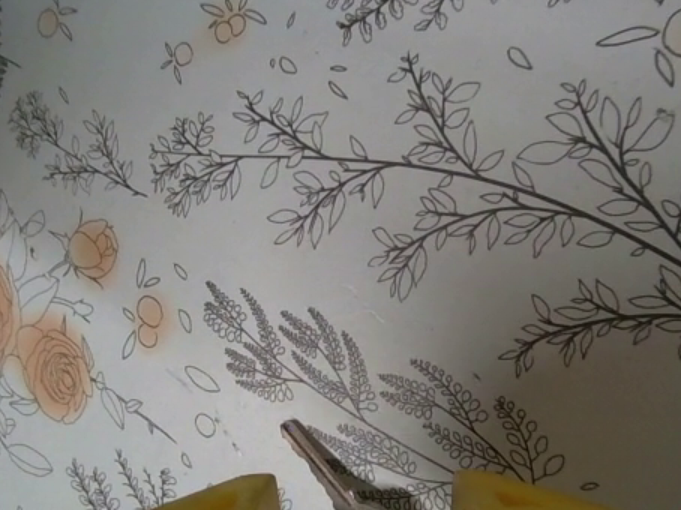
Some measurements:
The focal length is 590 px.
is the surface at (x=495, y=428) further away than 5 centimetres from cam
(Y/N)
Y.
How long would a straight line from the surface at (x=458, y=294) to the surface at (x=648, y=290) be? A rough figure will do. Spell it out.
Three centimetres.
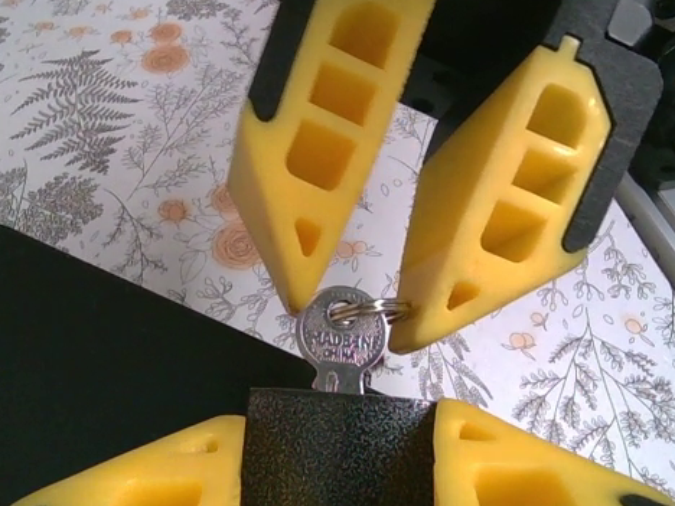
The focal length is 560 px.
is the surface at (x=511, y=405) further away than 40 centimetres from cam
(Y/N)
N.
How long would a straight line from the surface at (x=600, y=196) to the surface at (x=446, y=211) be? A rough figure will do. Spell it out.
Three centimetres.
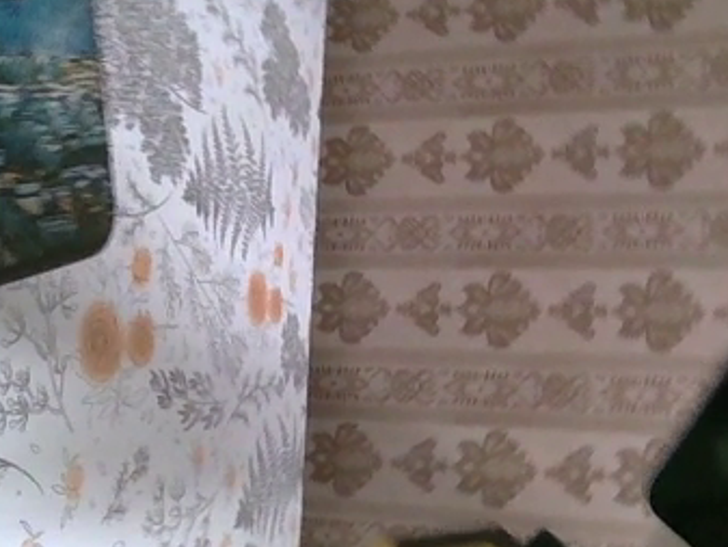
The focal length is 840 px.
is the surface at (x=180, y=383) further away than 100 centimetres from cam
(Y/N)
N.
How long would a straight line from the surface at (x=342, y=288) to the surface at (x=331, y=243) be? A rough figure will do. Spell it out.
Five centimetres.
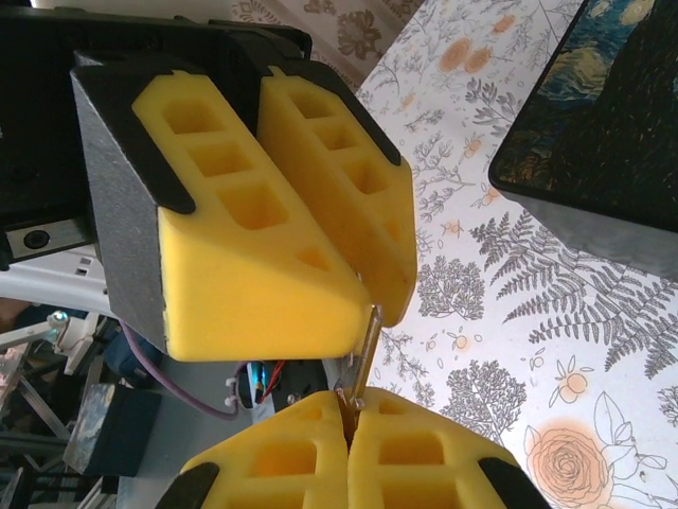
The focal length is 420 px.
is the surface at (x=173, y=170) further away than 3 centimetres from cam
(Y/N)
Y.
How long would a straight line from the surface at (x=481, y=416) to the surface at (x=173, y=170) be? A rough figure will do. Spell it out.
Twenty-six centimetres.
